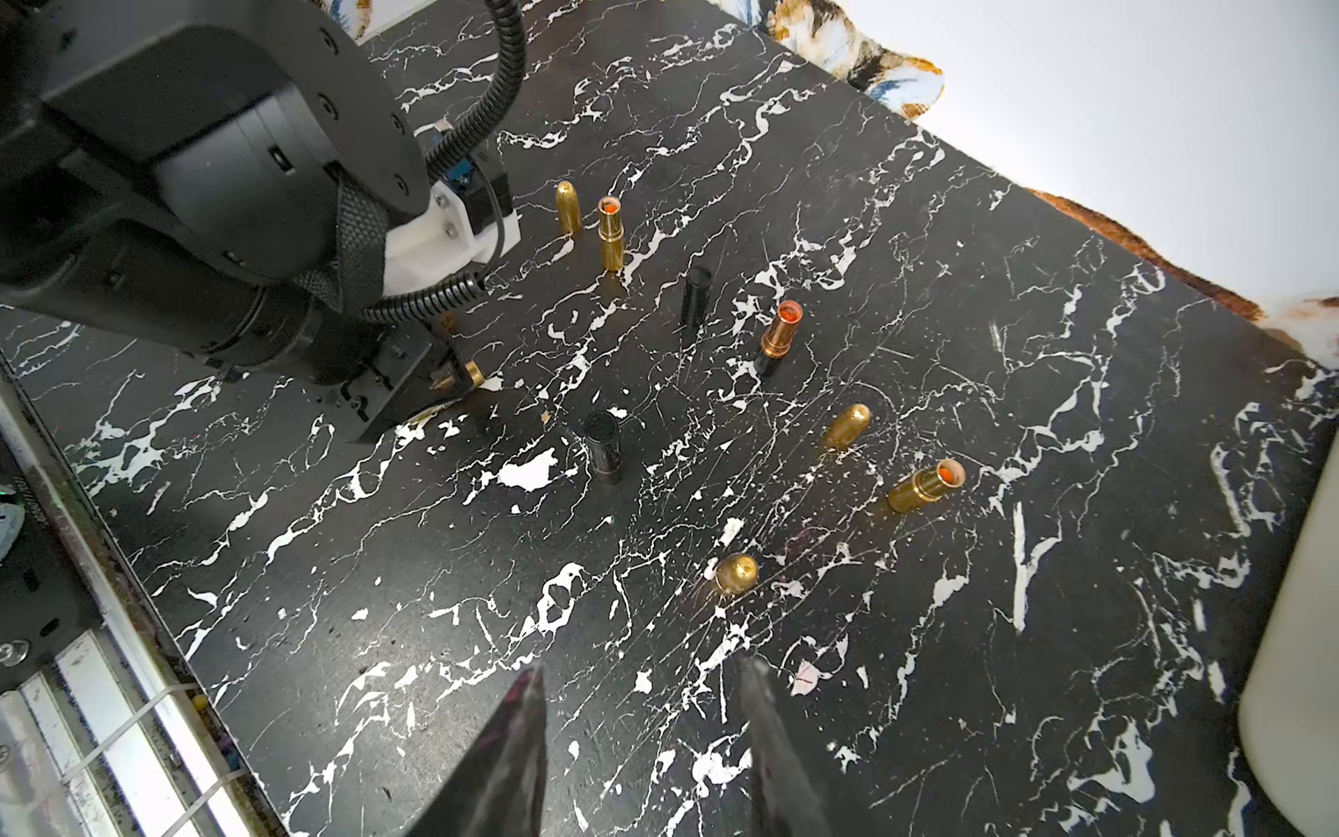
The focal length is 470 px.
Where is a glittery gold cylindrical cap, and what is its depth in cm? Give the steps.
Pixel: (848, 425)
Edges: (829, 447), (867, 406)
Size in the image = √((867 − 829)² + (447 − 406)²) = 56 px
True size ≈ 4.0 cm
Depth = focal length × true size / size in the image = 470 × 4.0 / 56 = 33.6 cm
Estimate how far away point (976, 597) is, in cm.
30.5
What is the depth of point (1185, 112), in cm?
35.8
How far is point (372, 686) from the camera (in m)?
0.283
